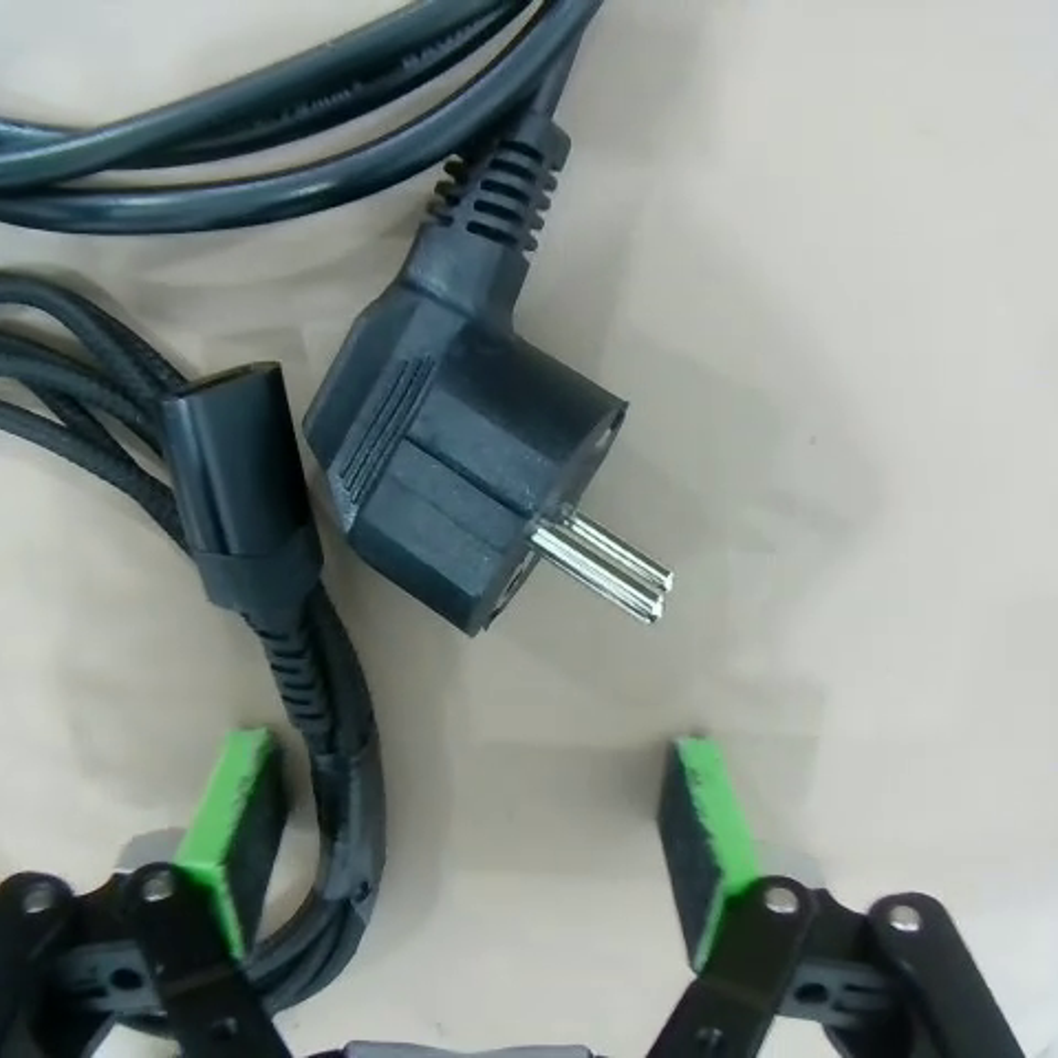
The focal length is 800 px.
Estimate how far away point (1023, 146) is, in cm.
11.0
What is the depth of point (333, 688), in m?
0.122
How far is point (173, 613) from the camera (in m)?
0.129
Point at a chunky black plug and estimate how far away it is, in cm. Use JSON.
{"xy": [459, 441], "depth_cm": 9.4}
